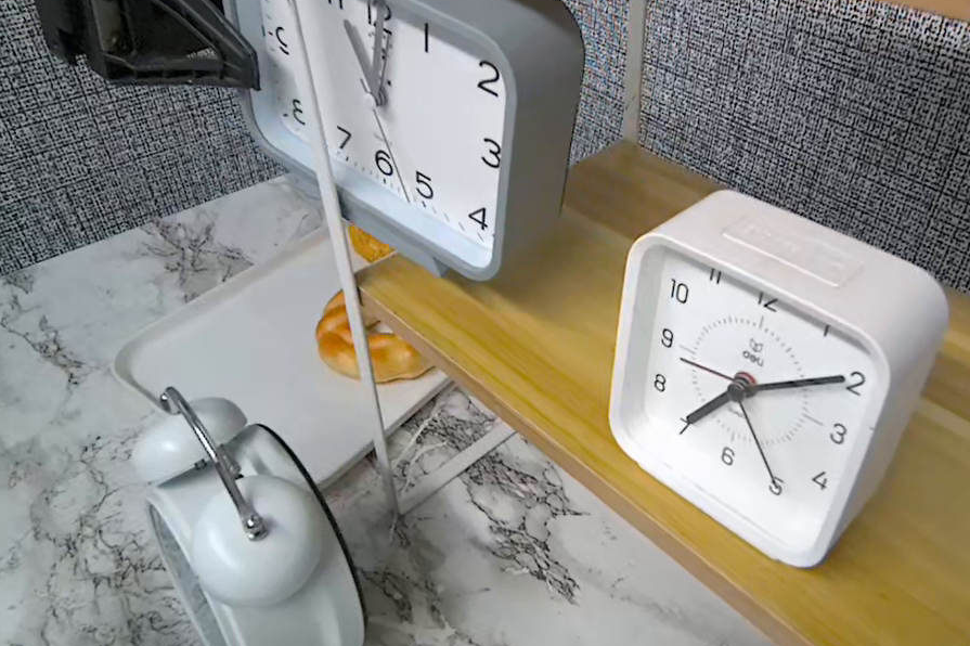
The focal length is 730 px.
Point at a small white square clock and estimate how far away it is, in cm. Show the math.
Location: (781, 331)
Edges: (620, 312), (900, 436)
Apparent span = sqrt((900 - 620)**2 + (436 - 312)**2) = 306 px
Actual span ~ 9.1 cm
Depth = focal length * actual span / apparent span = 730 * 9.1 / 306 = 21.7 cm
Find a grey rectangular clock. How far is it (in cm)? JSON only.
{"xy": [441, 46], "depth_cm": 25.5}
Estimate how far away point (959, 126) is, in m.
0.52
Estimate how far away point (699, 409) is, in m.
0.24
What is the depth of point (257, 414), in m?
0.52
